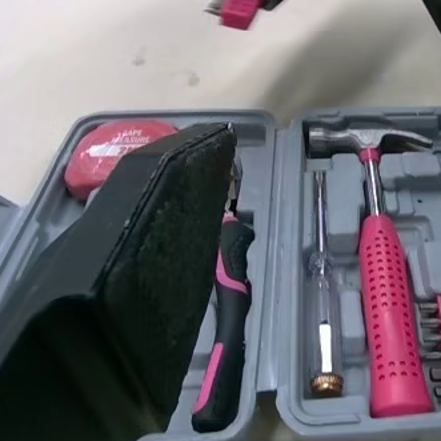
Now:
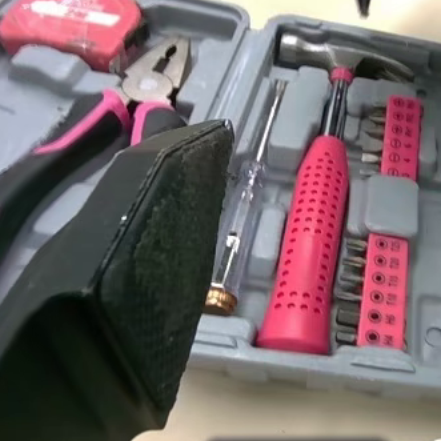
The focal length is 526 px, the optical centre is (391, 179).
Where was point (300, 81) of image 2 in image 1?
[336, 169]
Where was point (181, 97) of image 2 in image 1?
[241, 207]
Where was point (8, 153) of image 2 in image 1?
hidden
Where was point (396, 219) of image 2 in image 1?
out of view
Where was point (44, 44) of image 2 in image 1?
hidden
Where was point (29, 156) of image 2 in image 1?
hidden
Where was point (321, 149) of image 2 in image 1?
[374, 229]
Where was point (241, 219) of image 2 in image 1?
[326, 307]
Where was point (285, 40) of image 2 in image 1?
[313, 133]
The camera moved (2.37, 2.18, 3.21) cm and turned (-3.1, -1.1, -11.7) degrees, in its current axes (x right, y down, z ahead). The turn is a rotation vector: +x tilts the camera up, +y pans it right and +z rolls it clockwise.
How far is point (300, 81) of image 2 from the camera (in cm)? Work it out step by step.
Same point in image 1: (336, 169)
Lens distortion: small
With the camera's turn undone = (336, 169) rotated by (3.1, 1.1, 11.7) degrees = (352, 131)
Disparity in x = 352 - 300 = 52 px
Pixels from centre = 352 - 391 = -39 px
Depth = (focal length * move right - pixels from centre * move ahead) / disparity = (526 * 2.37 - (-39) * 3.21) / 52 = (1246.62 - (-125.19)) / 52 = 1371.81 / 52 = 26.4 cm
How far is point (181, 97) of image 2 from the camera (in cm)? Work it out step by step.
Same point in image 1: (241, 207)
Lens distortion: small
With the camera's turn undone = (241, 207) rotated by (3.1, 1.1, 11.7) degrees = (252, 149)
Disparity in x = 252 - 181 = 71 px
Pixels from centre = 252 - 391 = -139 px
Depth = (focal length * move right - pixels from centre * move ahead) / disparity = (526 * 2.37 - (-139) * 3.21) / 71 = (1246.62 - (-446.19)) / 71 = 1692.81 / 71 = 23.8 cm
